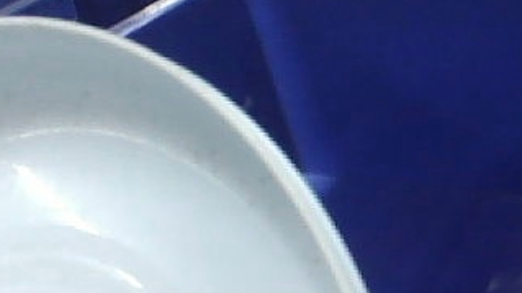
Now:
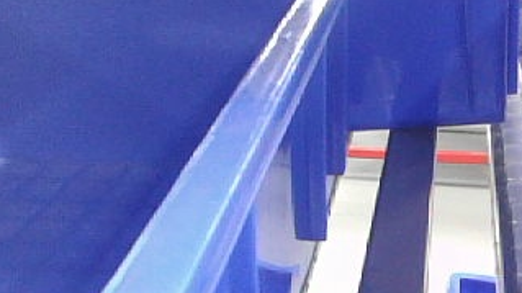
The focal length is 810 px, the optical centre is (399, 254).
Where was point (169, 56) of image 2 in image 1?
[499, 89]
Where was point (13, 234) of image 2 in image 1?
hidden
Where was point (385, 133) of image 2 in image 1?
out of view
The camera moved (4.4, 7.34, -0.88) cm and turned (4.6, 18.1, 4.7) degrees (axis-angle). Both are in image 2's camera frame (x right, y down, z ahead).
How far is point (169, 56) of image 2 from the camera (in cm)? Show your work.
Same point in image 1: (499, 89)
Lens distortion: small
With the camera's turn undone = (499, 89) rotated by (-4.6, -18.1, -4.7) degrees = (230, 157)
Shift in y = 157 − 56 = 101 px
Pixels from centre = 157 − 254 = -97 px
Depth = (focal length × move down − pixels from centre × move ahead) ÷ shift = (810 × 7.34 − (-97) × (-0.88)) ÷ 101 = (5945.4 − 85.36) ÷ 101 = 5860.04 ÷ 101 = 58.0 cm
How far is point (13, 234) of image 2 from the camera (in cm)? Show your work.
Same point in image 1: hidden, so can't triangulate
Depth by eye ≈ 53.7 cm
